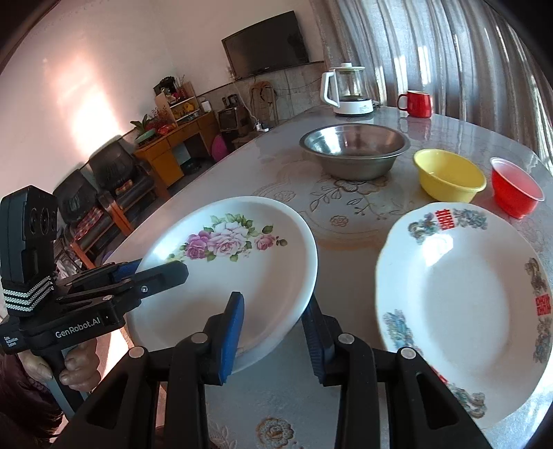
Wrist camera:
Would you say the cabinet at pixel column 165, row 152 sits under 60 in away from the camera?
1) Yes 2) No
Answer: 2)
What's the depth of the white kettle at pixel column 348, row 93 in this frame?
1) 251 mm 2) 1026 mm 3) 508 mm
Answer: 3)
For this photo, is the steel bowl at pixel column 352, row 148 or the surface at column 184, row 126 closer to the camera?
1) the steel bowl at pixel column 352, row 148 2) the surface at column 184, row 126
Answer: 1)
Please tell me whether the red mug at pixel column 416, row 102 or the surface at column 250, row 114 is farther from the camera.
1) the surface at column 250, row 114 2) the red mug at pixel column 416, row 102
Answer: 1)
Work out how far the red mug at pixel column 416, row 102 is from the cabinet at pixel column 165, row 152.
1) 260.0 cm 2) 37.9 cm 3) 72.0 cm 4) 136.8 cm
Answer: 1)
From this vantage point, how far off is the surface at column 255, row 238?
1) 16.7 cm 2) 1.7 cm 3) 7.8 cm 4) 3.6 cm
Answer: 1)
